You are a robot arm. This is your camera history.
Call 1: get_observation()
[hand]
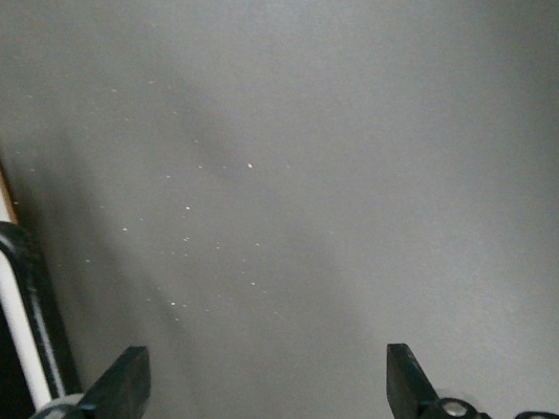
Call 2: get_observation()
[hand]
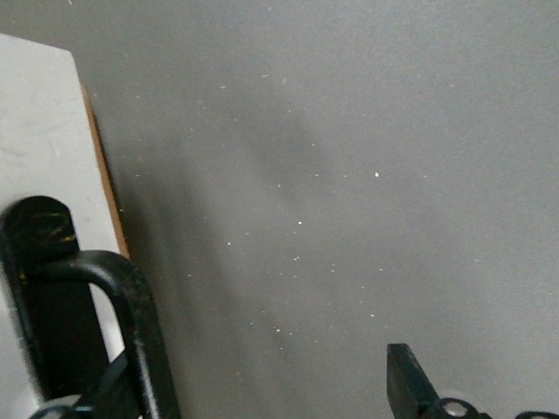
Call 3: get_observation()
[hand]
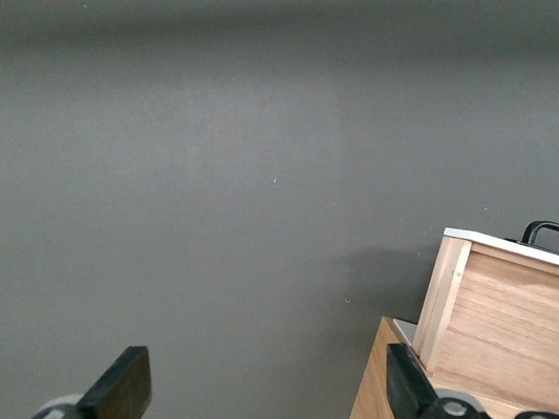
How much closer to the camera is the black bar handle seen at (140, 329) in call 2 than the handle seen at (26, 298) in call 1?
59 mm
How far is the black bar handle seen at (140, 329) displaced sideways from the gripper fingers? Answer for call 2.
41 mm left
